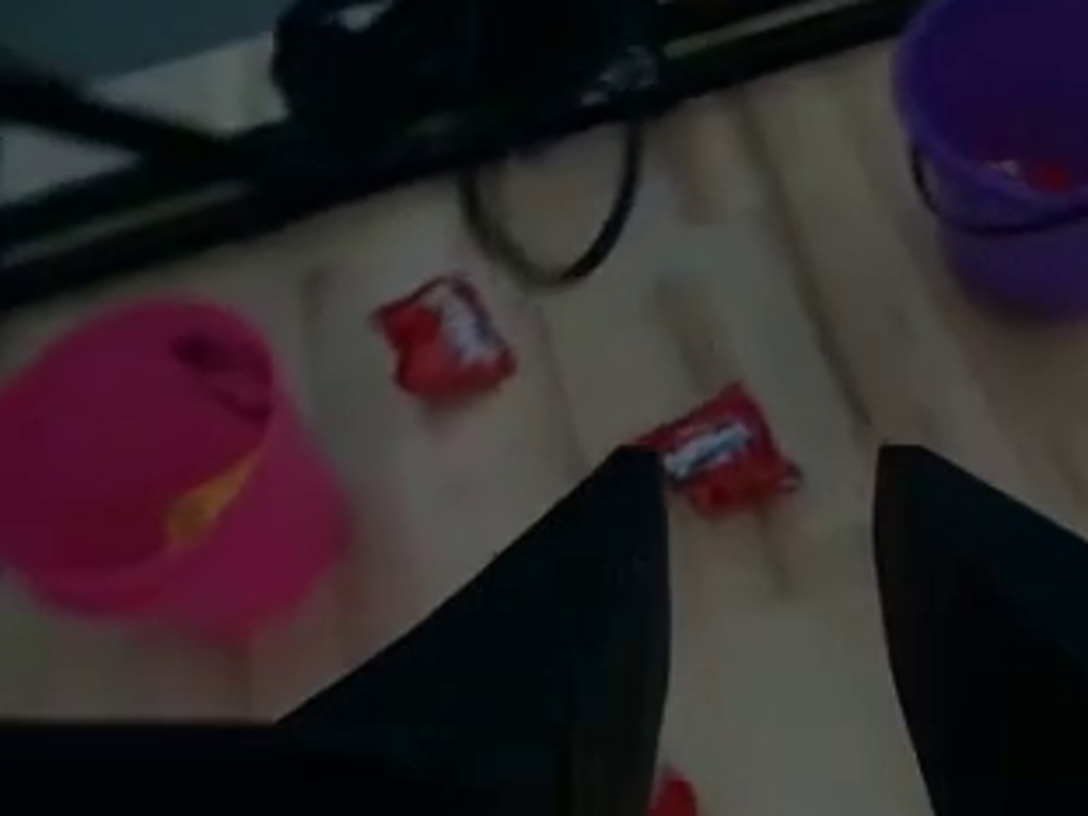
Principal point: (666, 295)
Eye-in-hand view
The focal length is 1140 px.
**Question:** Determine the vector, in cm, from the camera's origin to the red packet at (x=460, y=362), with components along x right, y down, z forward.
**Answer:** [-11.7, 3.6, 62.2]

